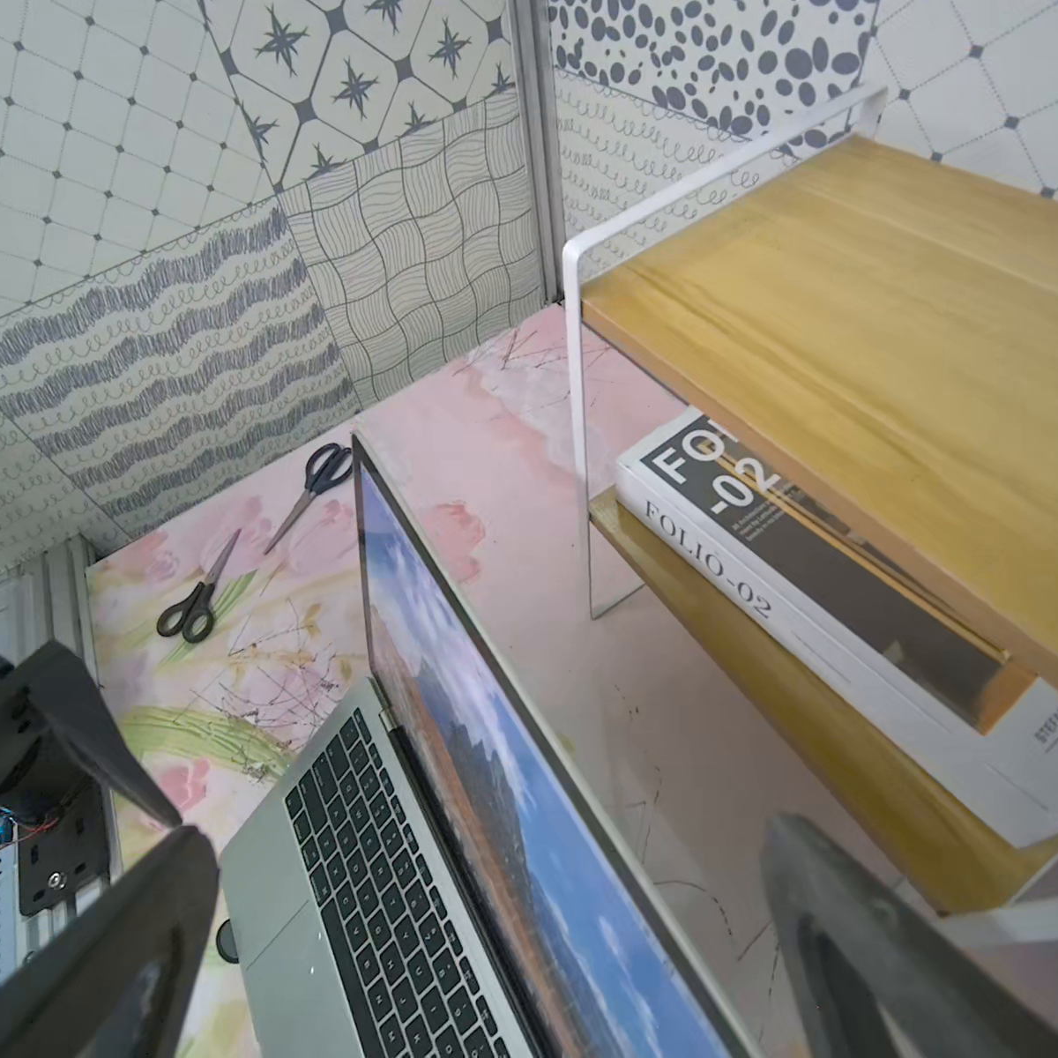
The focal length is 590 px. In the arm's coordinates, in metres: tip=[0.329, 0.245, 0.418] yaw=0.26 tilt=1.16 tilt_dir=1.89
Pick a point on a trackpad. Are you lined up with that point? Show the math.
Trackpad: pixel (300, 1011)
Going straight down, the gripper lands at: (548, 968)
Gap right in the image ≈ -0.170 m
Gap up in the image ≈ -0.009 m
Image right, in the arm's axes = (cos(yaw), sin(yaw)) = (cos(0.26), sin(0.26)) = (0.966, 0.257)
Image up, in the arm's axes = (-sin(yaw), cos(yaw)) = (-0.257, 0.966)
Move = gap right × image right + gap up × image up = -0.170 × (0.966, 0.257) + (-0.009) × (-0.257, 0.966) = (-0.162, -0.052) m
New position = tip + move = (0.329, 0.245) + (-0.162, -0.052) = (0.167, 0.193) m
Length of the move = √((-0.162)² + (-0.052)²) = 0.170 m
Lined up (within 0.02 m)? 0.170 ≥ 0.02, so no
